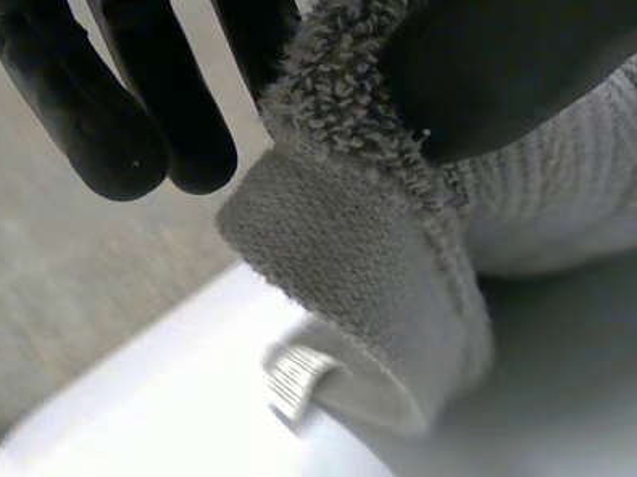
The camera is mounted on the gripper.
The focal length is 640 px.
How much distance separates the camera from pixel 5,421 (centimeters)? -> 66.8 cm
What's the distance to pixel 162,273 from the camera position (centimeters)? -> 68.7 cm
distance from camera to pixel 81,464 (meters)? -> 0.483 m
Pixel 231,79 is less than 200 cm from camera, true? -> yes
